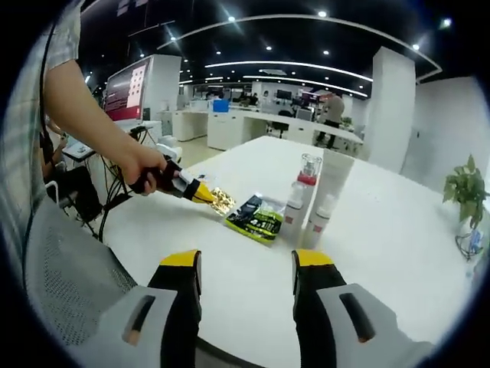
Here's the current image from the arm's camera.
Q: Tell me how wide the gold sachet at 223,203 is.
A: 0.060 meters, roughly.
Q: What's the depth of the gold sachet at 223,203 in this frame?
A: Its depth is about 0.363 meters.
